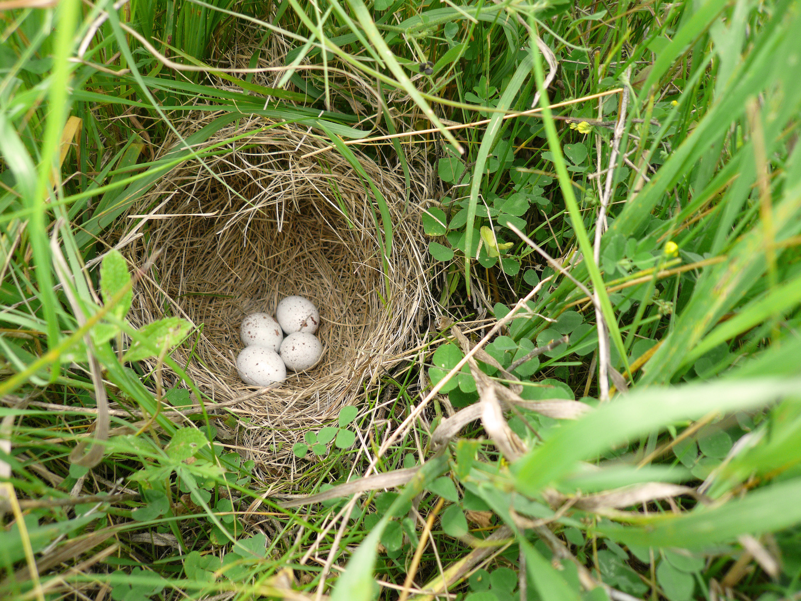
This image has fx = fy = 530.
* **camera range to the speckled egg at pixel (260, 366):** 7.7 inches
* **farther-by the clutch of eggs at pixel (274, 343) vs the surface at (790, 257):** 4.8 inches
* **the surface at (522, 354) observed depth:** 5.1 inches
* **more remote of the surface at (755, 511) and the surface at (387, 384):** The surface at (387, 384)
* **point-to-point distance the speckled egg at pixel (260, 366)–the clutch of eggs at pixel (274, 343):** 0.8 inches
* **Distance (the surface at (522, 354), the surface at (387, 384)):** 1.9 inches
